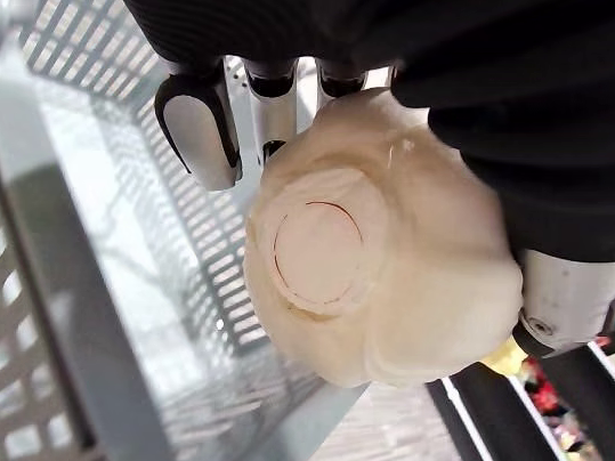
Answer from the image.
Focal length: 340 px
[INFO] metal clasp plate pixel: no metal clasp plate in view
